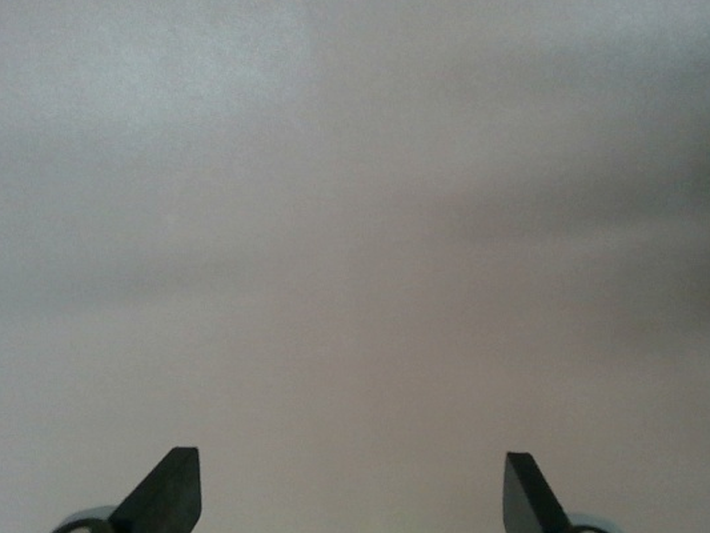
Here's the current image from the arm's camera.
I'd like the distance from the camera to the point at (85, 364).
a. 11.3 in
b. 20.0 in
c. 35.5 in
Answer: b
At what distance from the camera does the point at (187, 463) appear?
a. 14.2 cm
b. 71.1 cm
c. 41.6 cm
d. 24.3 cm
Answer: a
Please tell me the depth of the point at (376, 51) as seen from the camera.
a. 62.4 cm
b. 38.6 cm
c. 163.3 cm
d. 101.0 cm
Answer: b
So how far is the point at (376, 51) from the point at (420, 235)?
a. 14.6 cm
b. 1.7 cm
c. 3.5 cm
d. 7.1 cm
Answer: a
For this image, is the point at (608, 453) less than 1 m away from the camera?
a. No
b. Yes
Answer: b
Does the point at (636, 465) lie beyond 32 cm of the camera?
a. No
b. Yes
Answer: b
